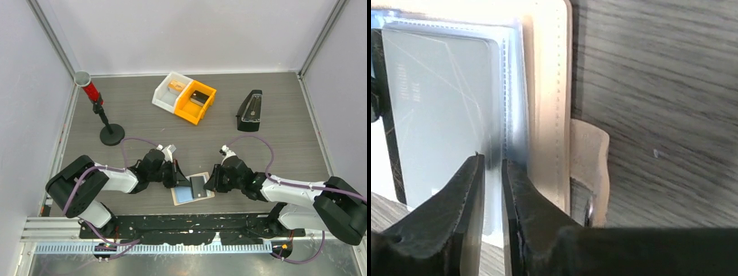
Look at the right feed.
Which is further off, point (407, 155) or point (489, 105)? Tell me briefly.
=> Point (407, 155), I'd say.
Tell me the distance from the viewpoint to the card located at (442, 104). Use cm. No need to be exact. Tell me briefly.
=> That's 15 cm.
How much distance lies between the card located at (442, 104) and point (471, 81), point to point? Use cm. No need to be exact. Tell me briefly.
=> Just about 2 cm.
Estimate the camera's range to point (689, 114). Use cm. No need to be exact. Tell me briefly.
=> Estimated at 12 cm.
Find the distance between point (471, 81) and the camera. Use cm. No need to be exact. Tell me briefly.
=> The depth is 14 cm.
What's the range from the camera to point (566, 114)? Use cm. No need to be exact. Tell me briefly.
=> I'd say 13 cm.
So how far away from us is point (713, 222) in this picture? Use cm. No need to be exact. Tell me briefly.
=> The depth is 12 cm.
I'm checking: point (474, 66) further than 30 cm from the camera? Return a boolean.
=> False
